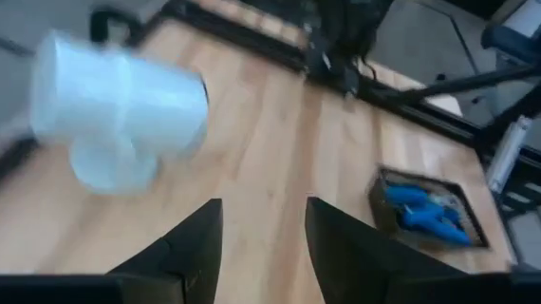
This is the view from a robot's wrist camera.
the box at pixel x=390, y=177 left/right of gripper ... Right.
lens-to-box distance ... 47.3 cm.
